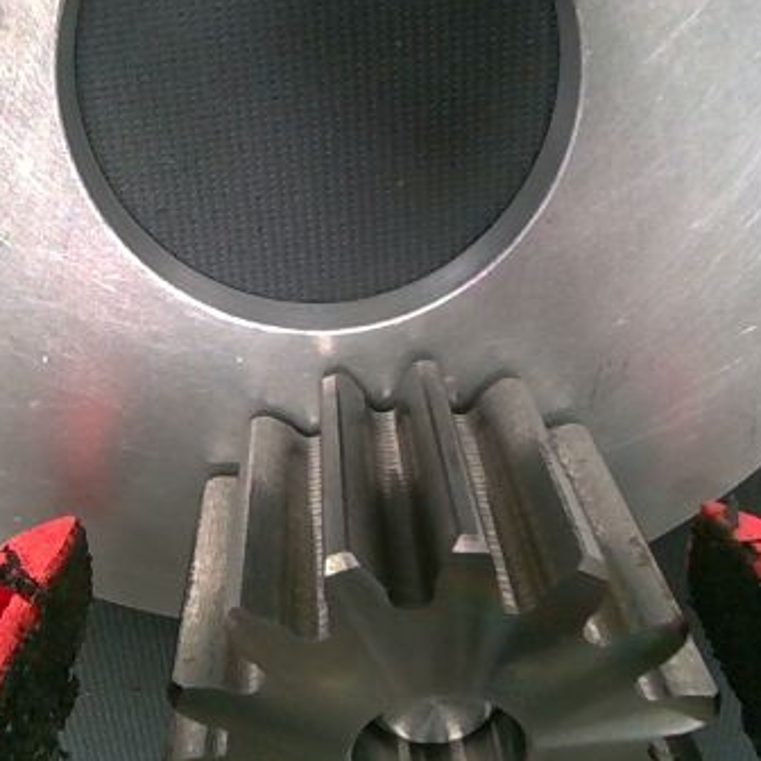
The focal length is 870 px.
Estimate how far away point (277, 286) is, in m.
0.100
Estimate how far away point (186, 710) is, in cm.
7.6
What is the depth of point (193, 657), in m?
0.077
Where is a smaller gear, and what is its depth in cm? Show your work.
Pixel: (442, 662)
Endpoints: (184, 611), (680, 611)
Size in pixels = 680 - 184 = 496 px
Actual size ≈ 4.4 cm
Depth = focal length * actual size / size in pixels = 870 * 4.4 / 496 = 7.7 cm
